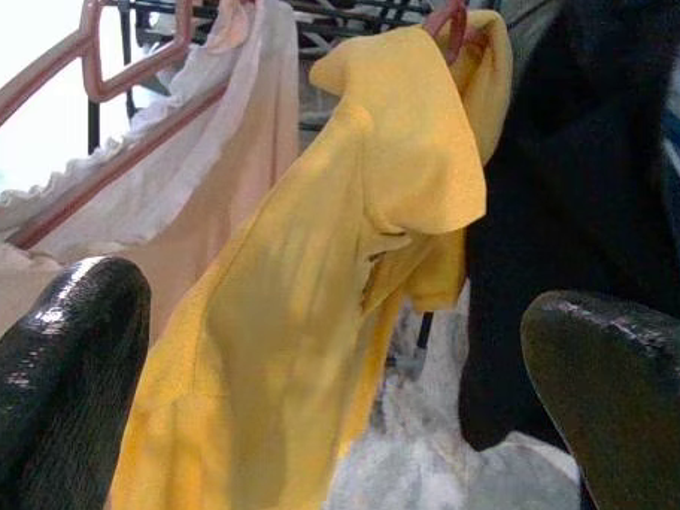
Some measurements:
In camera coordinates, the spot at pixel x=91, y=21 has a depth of 26.0 centimeters.
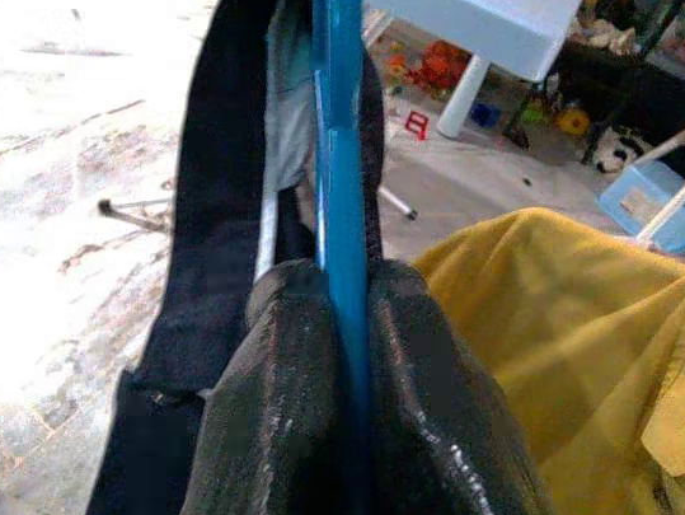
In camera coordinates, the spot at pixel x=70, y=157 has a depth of 123.8 centimeters.
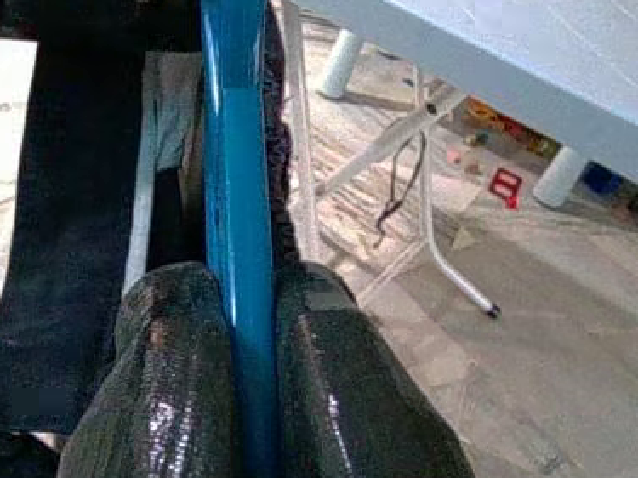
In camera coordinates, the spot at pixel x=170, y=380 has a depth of 6.5 centimeters.
